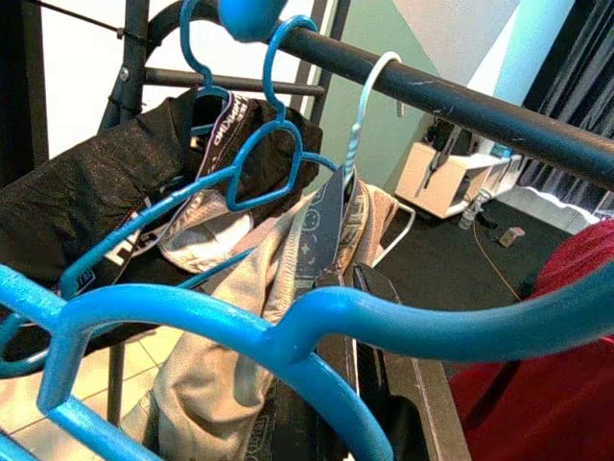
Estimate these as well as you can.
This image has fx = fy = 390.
How far away from the viewer does the dark rail at pixel (452, 100) sit in mm? Leave out the unit.
=> 200
Depth estimate for pixel (68, 310), please. Measure in mm. Leave out the unit.
=> 83
Quick one: depth of pixel (246, 150) in mm? Leave out the unit.
=> 317
distance from camera to pixel (232, 120) in mm? Leave out the unit.
=> 305
At what distance from the camera does pixel (139, 130) appear in mm? Leave out the unit.
=> 265
I need to know which is nearer the camera, pixel (317, 200) or pixel (182, 108).
=> pixel (317, 200)
